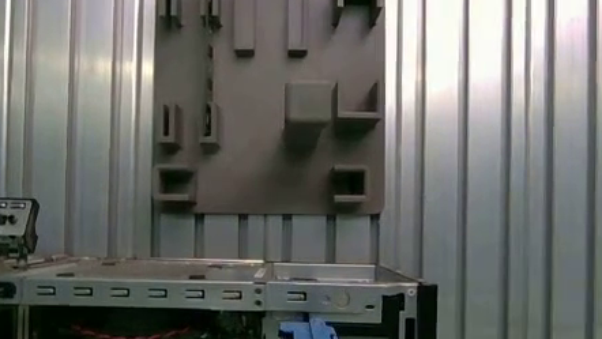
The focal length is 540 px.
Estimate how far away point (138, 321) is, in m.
0.455
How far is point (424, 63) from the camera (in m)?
0.493
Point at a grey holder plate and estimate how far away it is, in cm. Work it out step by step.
Position in the image: (270, 57)
Edges: (155, 92), (383, 92)
Size in pixels = 383 - 155 = 228 px
Actual size ≈ 20.1 cm
Depth = focal length · actual size / size in pixels = 540 · 20.1 / 228 = 47.6 cm
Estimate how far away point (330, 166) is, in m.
0.482
